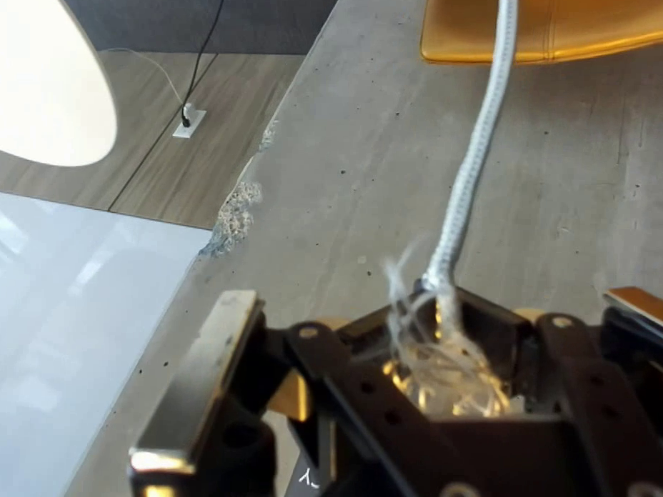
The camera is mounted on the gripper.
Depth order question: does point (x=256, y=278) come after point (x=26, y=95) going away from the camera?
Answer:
Nope.
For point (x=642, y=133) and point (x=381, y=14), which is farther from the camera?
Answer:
Point (x=381, y=14).
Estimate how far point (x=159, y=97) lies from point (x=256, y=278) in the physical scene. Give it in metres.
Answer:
1.64 m.
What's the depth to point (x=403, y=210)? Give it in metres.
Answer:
0.76 m.
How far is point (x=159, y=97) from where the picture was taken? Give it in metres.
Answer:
2.15 m.
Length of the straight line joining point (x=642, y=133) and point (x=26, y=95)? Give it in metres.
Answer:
1.10 m.
